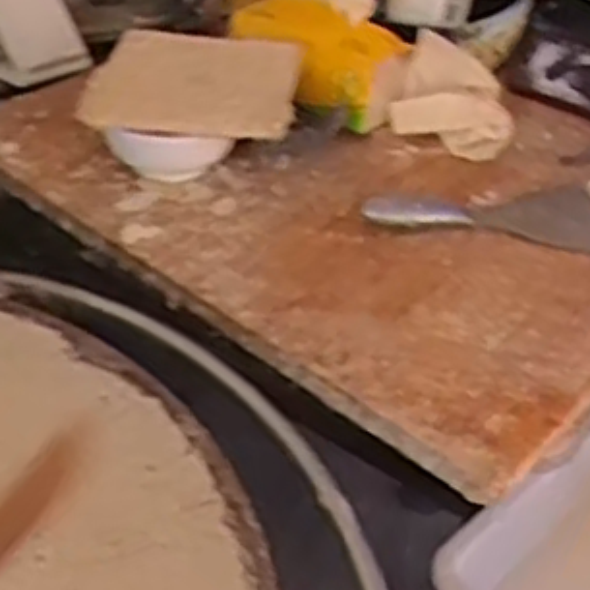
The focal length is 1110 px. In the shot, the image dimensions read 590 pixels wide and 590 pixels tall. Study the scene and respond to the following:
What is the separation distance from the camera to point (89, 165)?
0.945 m

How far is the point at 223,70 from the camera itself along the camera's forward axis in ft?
3.036

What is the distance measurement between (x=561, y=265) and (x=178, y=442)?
0.353 meters

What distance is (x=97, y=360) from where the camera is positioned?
73.6cm

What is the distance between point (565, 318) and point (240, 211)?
268mm

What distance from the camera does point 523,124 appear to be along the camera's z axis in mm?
1026

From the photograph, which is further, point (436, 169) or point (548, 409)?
point (436, 169)

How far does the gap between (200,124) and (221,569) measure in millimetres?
366

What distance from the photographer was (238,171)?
3.117 feet

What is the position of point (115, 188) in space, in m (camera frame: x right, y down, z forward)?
(-0.147, -0.088, 0.915)

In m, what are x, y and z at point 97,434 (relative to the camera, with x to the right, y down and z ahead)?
(-0.119, 0.084, 0.690)

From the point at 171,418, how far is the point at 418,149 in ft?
1.305

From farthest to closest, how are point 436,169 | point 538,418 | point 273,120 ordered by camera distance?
1. point 436,169
2. point 273,120
3. point 538,418

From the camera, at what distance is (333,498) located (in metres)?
0.704

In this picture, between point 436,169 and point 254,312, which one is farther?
point 436,169

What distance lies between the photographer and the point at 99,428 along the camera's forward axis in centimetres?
69.4

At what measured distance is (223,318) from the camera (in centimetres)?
81.3

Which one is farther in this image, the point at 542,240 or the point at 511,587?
the point at 542,240

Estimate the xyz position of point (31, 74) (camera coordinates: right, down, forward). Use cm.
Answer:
(-24.9, -20.9, 105.2)

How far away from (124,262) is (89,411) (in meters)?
0.186

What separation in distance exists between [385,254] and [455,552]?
230mm

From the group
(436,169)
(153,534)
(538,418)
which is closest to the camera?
(153,534)

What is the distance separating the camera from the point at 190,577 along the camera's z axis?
0.617 meters
